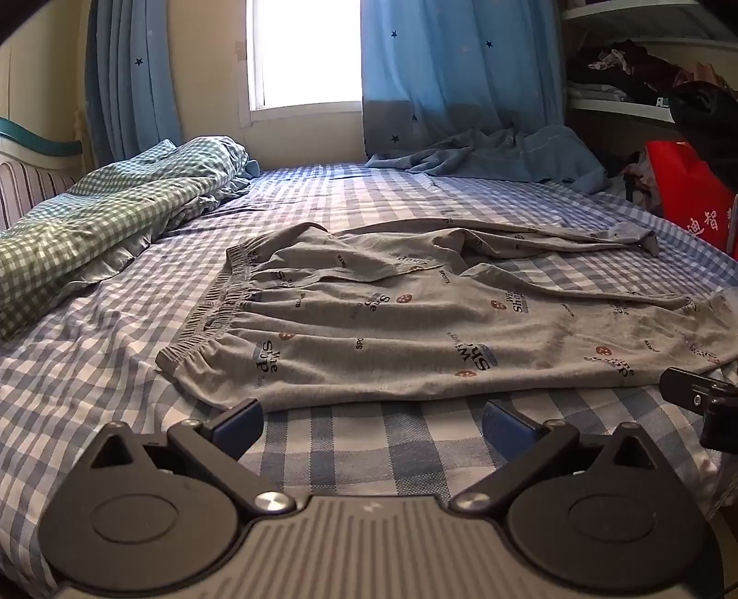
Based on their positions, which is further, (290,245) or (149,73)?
(149,73)

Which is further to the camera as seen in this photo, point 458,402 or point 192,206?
point 192,206

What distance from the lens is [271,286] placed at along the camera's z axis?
1.239ft

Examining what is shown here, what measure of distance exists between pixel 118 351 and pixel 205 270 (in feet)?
0.698

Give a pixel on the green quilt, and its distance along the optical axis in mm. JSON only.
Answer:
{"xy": [92, 221], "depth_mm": 454}

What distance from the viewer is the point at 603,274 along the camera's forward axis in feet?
1.337

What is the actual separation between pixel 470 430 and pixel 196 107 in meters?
1.593

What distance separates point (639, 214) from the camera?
26.78 inches

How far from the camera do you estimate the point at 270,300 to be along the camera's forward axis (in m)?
0.345

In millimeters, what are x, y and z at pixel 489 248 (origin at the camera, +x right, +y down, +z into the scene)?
(158, -95, 441)

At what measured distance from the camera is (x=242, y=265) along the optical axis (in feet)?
1.421

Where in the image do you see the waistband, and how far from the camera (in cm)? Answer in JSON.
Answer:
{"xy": [208, 318], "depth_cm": 32.8}

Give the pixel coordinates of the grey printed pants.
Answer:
(415, 332)

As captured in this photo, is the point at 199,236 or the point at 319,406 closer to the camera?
the point at 319,406

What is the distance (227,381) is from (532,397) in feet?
0.757

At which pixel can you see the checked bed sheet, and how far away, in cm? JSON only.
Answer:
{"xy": [369, 443], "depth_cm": 20.2}

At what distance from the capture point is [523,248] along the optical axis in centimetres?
46.6

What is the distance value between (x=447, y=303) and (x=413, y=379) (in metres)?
0.106

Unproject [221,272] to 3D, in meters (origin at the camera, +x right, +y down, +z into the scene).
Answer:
(-0.209, -0.063, 0.439)

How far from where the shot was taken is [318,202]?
754 millimetres

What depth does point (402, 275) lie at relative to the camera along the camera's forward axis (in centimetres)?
37.9
